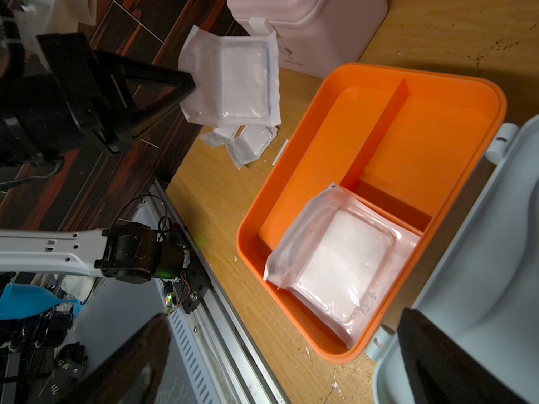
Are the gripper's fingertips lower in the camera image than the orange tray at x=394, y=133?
yes
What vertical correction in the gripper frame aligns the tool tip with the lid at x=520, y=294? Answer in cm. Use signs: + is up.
-3.2
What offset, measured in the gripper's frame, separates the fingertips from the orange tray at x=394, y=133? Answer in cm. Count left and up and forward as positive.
-10.2, +3.1, +15.5
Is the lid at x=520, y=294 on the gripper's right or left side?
right
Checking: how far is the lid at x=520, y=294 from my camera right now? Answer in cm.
14.6
